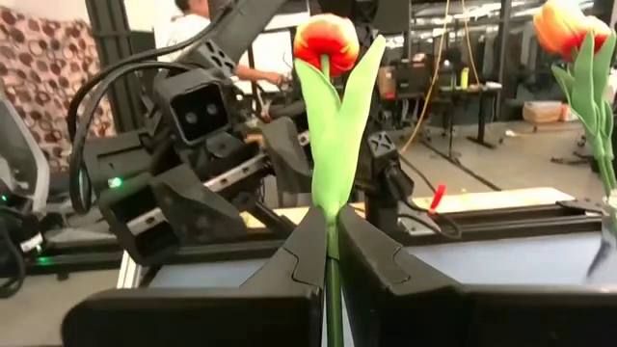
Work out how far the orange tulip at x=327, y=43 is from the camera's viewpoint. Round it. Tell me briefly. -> It's about 0.16 m away.
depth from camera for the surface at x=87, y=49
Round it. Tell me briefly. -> 2.95 m, roughly.
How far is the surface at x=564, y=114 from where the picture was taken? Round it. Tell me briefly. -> Maybe 4.60 m.
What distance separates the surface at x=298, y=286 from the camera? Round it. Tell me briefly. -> Around 0.06 m.
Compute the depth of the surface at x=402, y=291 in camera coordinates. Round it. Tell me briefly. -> The camera is 0.06 m from the surface at x=402, y=291.
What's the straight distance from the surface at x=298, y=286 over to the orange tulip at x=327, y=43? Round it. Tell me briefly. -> Straight line: 0.13 m.
